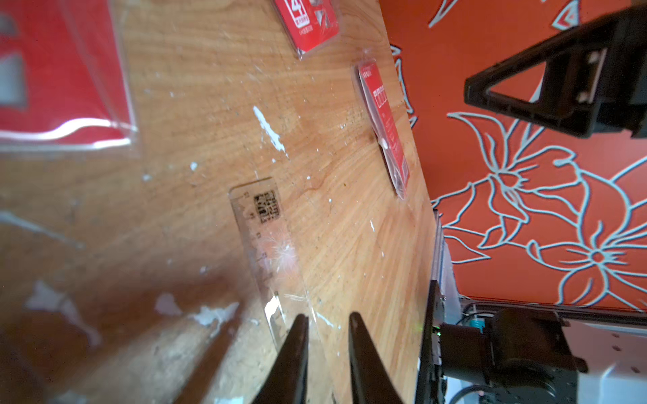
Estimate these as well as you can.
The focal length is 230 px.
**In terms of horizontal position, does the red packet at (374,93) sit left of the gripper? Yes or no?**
No

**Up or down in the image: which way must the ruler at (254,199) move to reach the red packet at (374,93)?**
up

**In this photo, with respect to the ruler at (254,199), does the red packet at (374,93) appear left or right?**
right

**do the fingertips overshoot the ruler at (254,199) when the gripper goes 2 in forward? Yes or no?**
Yes

